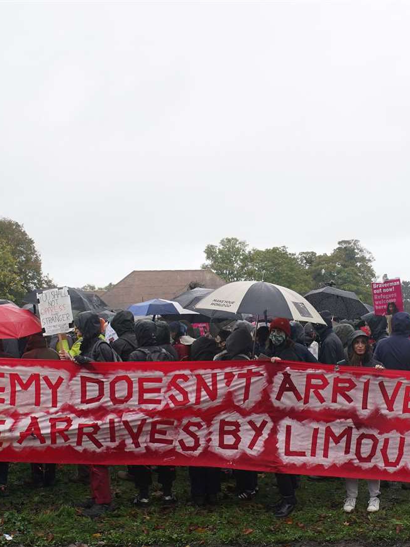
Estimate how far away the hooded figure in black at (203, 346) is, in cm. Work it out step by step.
Edge pixels: (189, 349), (222, 349)
True span ≈ 36.3 cm
Span in the image = 222 - 189 = 33 px
Focal length ≈ 710 px
Distance from the camera = focal length · true span / span in the image = 710 · 36.3 / 33 = 781.0 cm
